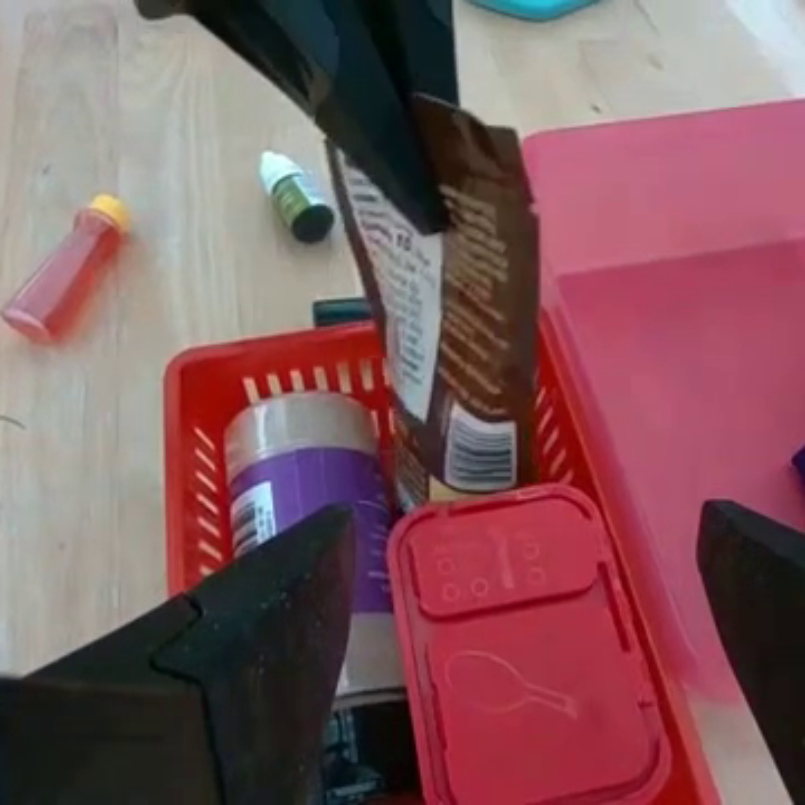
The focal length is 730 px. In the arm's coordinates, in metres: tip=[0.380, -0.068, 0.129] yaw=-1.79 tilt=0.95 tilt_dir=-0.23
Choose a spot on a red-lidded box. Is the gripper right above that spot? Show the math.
Red-lidded box: at (504, 638)
Going straight down, the gripper lands at: (502, 620)
Offset right in the picture ~ 0.000 m
Offset up in the picture ~ -0.003 m
Picture right, in the arm's axes = (cos(yaw), sin(yaw)) = (cos(-1.79), sin(-1.79)) = (-0.217, -0.976)
Picture up, in the arm's axes = (-sin(yaw), cos(yaw)) = (0.976, -0.217)
Move = offset right * picture right + offset up * picture up = 0.000 * (-0.217, -0.976) + (-0.003) * (0.976, -0.217) = (-0.003, 0.001) m
Target = tip + move = (0.380, -0.068) + (-0.003, 0.001) = (0.377, -0.067) m
Length of the move = sqrt((-0.003)**2 + 0.001**2) = 0.003 m
Lined up (within 0.02 m)? 0.003 < 0.02, so yes
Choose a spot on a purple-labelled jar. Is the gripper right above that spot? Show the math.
Purple-labelled jar: at (289, 481)
Going straight down, the gripper lands at: (502, 620)
Offset right in the picture ~ -0.055 m
Offset up in the picture ~ 0.048 m
Picture right, in the arm's axes = (cos(yaw), sin(yaw)) = (cos(-1.79), sin(-1.79)) = (-0.217, -0.976)
Picture up, in the arm's axes = (-sin(yaw), cos(yaw)) = (0.976, -0.217)
Move = offset right * picture right + offset up * picture up = -0.055 * (-0.217, -0.976) + 0.048 * (0.976, -0.217) = (0.059, 0.043) m
Target = tip + move = (0.380, -0.068) + (0.059, 0.043) = (0.439, -0.025) m
Length of the move = sqrt(0.059**2 + 0.043**2) = 0.073 m
Lined up (within 0.02 m)? 0.073 >= 0.02, so no
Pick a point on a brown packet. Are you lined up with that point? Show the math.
Brown packet: at (448, 314)
Going straight down, the gripper lands at: (502, 620)
Offset right in the picture ~ -0.012 m
Offset up in the picture ~ 0.060 m
Picture right, in the arm's axes = (cos(yaw), sin(yaw)) = (cos(-1.79), sin(-1.79)) = (-0.217, -0.976)
Picture up, in the arm's axes = (-sin(yaw), cos(yaw)) = (0.976, -0.217)
Move = offset right * picture right + offset up * picture up = -0.012 * (-0.217, -0.976) + 0.060 * (0.976, -0.217) = (0.061, -0.001) m
Target = tip + move = (0.380, -0.068) + (0.061, -0.001) = (0.441, -0.069) m
Length of the move = sqrt(0.061**2 + (-0.001)**2) = 0.061 m
Lined up (within 0.02 m)? 0.061 >= 0.02, so no
